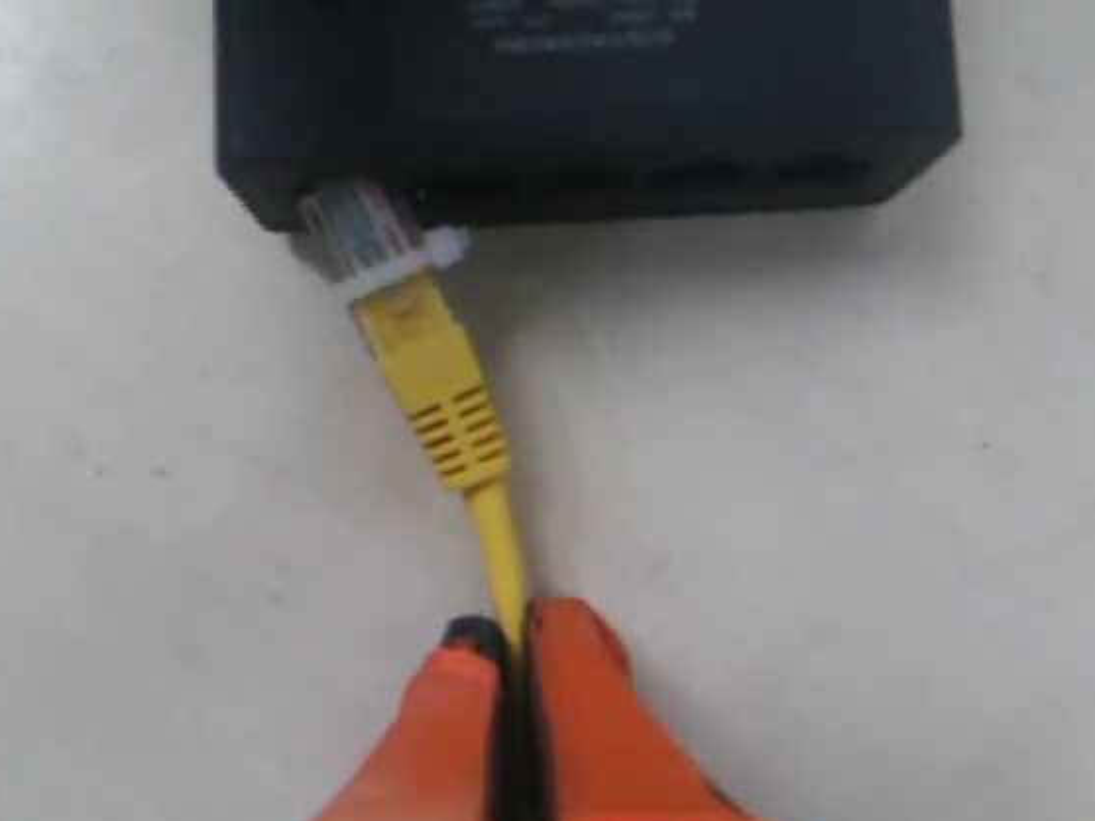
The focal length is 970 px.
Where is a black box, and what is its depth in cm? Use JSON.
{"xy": [504, 109], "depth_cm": 10.6}
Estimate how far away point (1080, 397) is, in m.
0.134
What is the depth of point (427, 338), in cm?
11.3
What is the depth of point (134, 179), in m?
0.131
